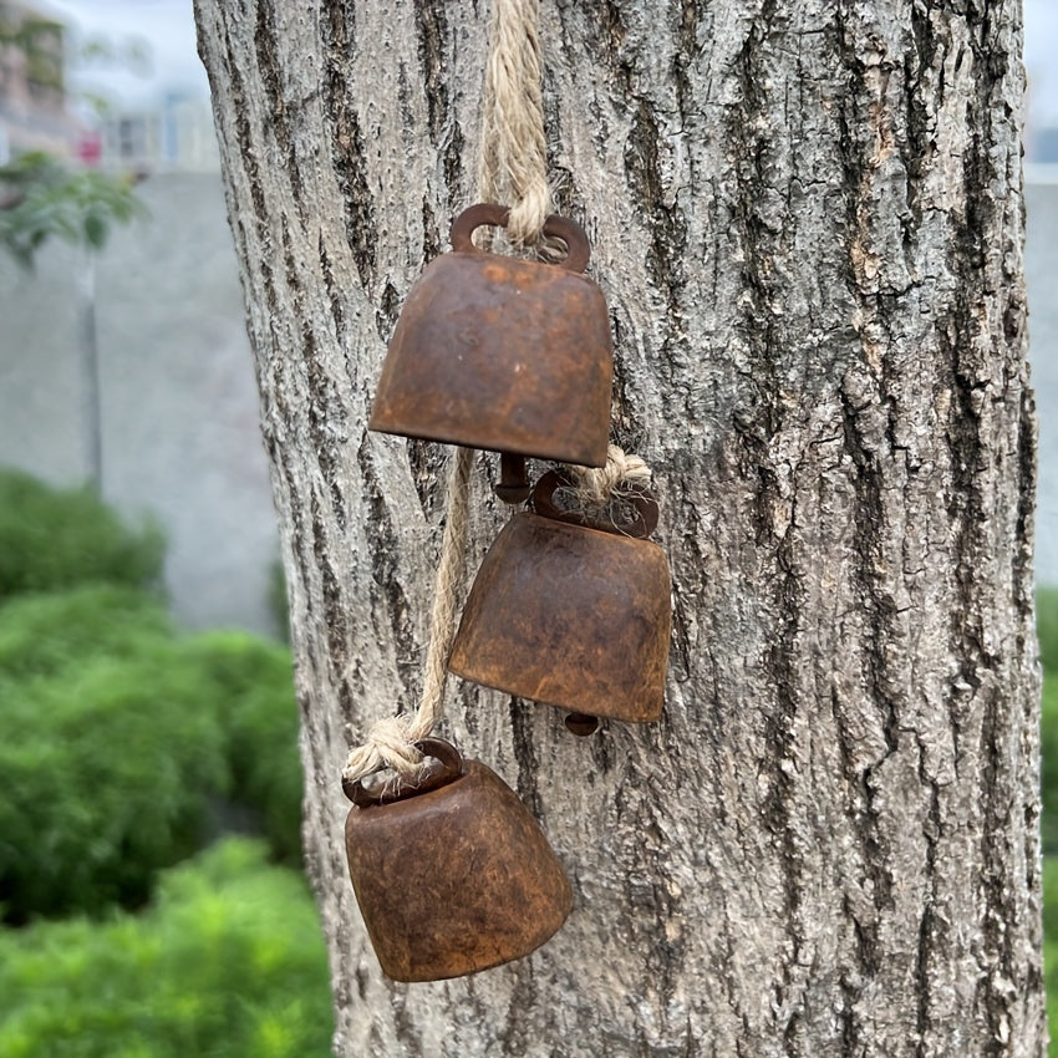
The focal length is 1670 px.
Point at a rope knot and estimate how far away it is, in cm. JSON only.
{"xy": [609, 479], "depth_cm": 37.6}
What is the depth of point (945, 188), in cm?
38.2
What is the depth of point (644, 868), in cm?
41.4
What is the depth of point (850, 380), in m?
0.39
